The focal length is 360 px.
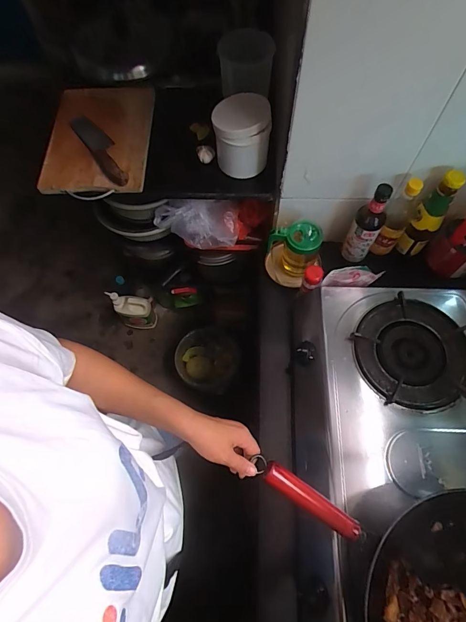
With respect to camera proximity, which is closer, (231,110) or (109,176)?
(231,110)

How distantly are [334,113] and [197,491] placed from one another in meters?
1.230

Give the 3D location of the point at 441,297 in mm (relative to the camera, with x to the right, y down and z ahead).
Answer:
(457, -30, 795)

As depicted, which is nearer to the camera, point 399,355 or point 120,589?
point 120,589

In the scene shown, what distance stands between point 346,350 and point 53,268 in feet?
5.016

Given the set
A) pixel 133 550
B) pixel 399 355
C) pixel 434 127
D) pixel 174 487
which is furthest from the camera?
pixel 399 355

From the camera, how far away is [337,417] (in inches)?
27.69

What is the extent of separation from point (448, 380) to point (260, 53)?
2.597ft

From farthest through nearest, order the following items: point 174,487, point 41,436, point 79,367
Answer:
1. point 174,487
2. point 79,367
3. point 41,436

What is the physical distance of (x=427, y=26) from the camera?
0.504 meters

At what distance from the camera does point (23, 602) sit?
0.750 ft

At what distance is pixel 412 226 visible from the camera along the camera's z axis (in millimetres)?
833

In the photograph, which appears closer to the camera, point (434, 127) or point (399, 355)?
point (434, 127)

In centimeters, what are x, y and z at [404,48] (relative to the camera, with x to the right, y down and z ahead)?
(25.2, -38.6, 53.3)

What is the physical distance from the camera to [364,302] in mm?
792

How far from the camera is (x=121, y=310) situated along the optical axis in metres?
1.489

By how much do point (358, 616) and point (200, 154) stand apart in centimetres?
99.0

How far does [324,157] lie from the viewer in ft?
2.433

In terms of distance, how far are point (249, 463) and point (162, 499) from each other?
143 mm

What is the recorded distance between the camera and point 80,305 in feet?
5.601

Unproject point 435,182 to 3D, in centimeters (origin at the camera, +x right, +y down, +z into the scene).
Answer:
(42.4, -27.0, 75.9)

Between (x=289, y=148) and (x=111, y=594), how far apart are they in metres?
0.742

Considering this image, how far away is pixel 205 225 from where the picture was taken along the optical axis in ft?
3.233
